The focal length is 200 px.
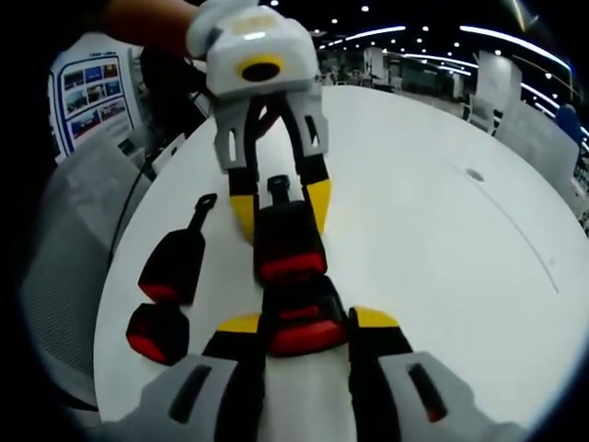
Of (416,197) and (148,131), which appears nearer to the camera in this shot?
(416,197)

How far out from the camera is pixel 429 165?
268mm

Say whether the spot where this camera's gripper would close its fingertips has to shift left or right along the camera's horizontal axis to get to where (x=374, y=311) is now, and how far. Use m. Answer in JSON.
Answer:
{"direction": "right", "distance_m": 0.037}

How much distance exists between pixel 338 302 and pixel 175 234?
0.524ft

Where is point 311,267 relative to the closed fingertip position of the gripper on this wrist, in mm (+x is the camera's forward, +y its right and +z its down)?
(2, 3, -34)

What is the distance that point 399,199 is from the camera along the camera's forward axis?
208 mm

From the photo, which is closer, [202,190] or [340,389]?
[340,389]

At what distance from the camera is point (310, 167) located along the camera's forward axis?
15.3 cm

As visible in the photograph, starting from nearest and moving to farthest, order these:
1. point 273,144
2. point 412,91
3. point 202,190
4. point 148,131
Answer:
1. point 202,190
2. point 273,144
3. point 148,131
4. point 412,91

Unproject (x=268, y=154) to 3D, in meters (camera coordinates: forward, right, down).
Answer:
(0.326, -0.058, -0.127)

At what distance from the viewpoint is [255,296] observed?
0.142 metres

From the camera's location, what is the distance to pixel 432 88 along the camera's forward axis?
3454 millimetres

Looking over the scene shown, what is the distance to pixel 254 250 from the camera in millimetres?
141

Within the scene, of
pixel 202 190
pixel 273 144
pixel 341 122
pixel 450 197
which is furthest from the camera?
pixel 341 122

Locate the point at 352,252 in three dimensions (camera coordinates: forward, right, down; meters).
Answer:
(0.164, 0.045, 0.024)

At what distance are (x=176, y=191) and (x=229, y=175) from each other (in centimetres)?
20.1

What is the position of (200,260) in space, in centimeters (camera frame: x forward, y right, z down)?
(16.0, -9.3, 3.2)

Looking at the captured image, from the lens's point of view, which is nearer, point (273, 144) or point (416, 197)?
point (416, 197)

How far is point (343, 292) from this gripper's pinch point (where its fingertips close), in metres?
0.033

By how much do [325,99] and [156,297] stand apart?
35.47 inches

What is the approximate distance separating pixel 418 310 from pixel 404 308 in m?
0.012

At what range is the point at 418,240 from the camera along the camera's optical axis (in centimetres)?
16.4

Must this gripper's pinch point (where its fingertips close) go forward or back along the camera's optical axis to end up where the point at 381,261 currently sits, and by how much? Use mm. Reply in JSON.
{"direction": "forward", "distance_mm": 28}

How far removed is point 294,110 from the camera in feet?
0.452

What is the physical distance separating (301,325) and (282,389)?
51mm

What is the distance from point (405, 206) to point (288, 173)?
16.2cm

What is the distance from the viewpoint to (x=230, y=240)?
7.34 inches
